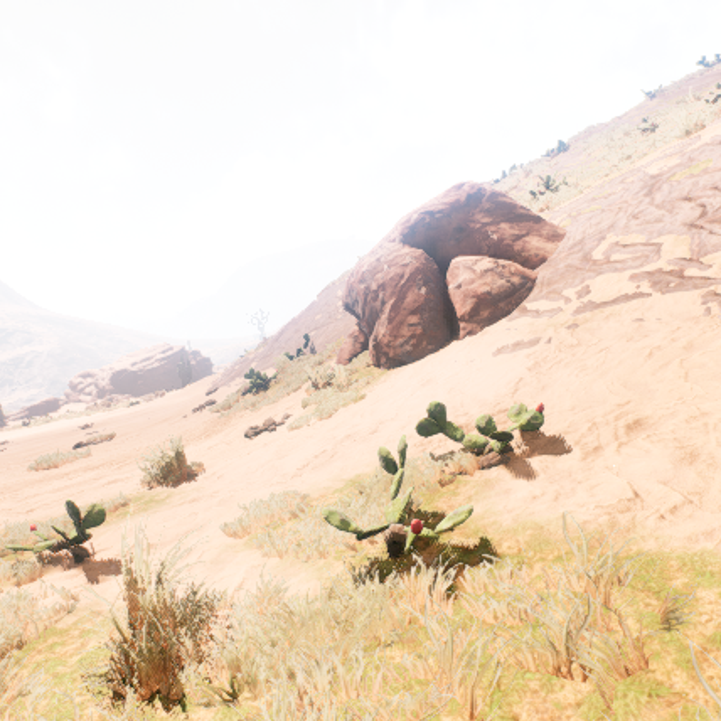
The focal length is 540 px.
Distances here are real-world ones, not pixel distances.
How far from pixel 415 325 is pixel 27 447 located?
1256 cm

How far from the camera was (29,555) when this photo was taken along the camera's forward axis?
4036 millimetres

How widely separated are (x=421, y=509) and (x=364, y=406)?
348 centimetres

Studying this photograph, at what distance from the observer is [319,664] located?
1.77 meters

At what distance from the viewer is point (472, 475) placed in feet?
11.2

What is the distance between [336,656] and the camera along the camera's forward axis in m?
1.73

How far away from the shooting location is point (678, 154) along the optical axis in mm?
8465

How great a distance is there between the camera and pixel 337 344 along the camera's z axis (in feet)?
38.4

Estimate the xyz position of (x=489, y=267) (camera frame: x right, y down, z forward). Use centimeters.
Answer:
(191, -138, 794)

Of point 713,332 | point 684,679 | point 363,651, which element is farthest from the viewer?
point 713,332

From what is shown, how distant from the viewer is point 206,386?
25244 mm

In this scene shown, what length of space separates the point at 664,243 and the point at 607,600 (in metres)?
5.88

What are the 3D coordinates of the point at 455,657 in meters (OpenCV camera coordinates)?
(0.30, 0.94, 1.72)

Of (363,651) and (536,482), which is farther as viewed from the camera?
(536,482)

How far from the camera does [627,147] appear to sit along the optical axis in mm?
12156

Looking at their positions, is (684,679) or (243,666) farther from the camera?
(243,666)

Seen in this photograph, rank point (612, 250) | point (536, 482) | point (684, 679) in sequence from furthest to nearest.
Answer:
point (612, 250), point (536, 482), point (684, 679)

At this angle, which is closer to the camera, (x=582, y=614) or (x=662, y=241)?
(x=582, y=614)

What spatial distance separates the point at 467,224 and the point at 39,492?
7.32m

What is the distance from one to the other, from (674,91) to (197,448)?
17704 mm

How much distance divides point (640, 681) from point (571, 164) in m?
16.2

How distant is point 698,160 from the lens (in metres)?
7.70

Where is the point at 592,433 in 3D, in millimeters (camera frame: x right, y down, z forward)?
(1524, 479, 3540)
